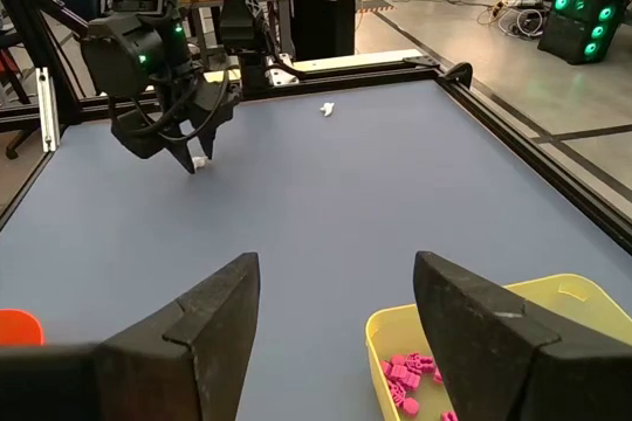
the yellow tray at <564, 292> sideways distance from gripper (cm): right: 20
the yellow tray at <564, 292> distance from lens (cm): 31
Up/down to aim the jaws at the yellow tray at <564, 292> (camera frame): down
